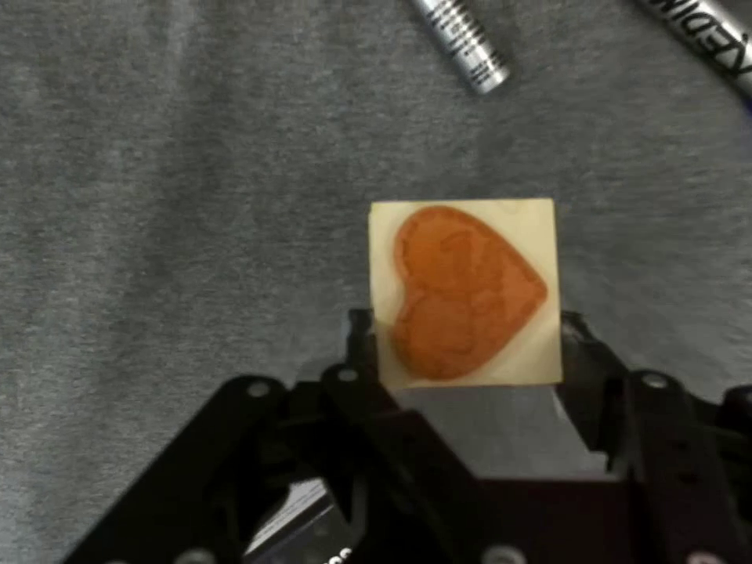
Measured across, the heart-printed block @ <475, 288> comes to 4.1 cm.
